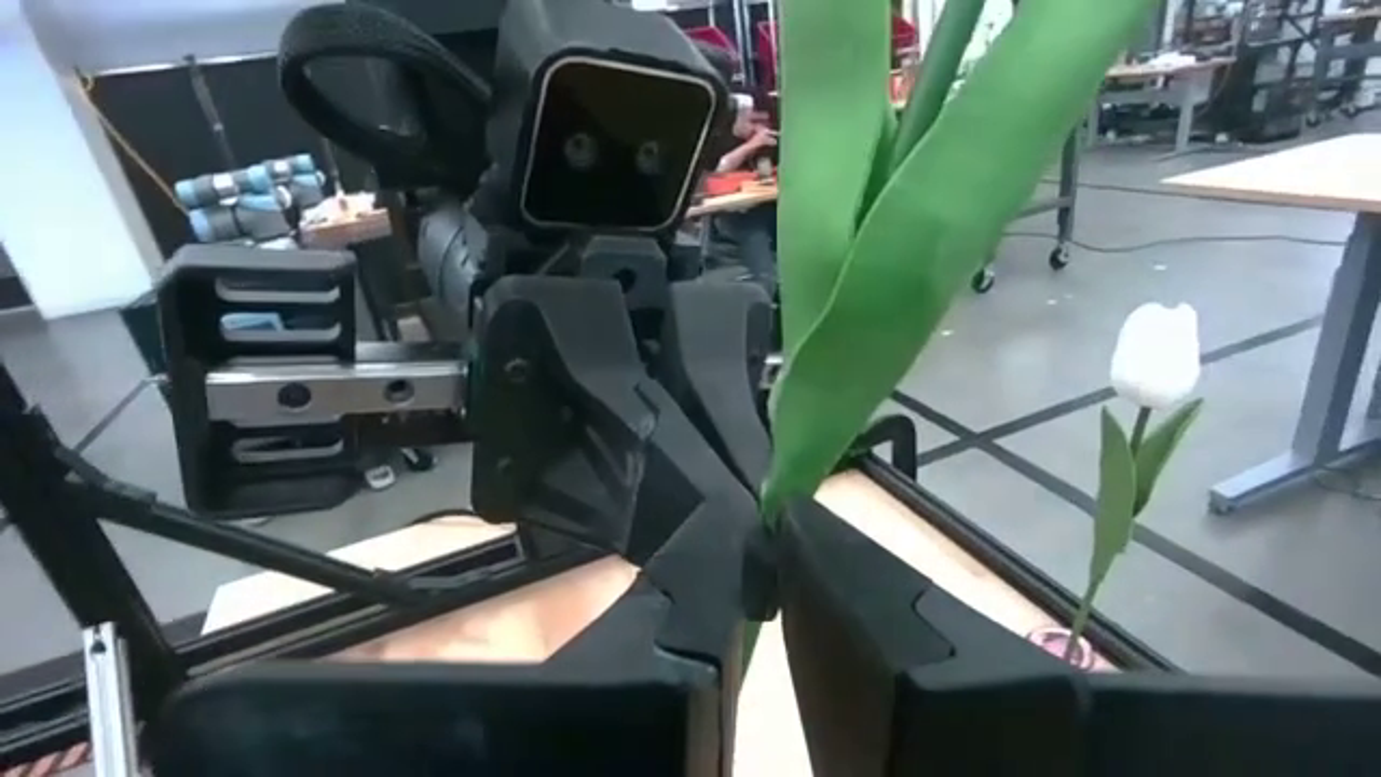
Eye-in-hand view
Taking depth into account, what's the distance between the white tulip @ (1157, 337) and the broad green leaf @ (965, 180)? roughly 30.2 centimetres
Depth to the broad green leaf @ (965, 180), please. About 8.3 centimetres.
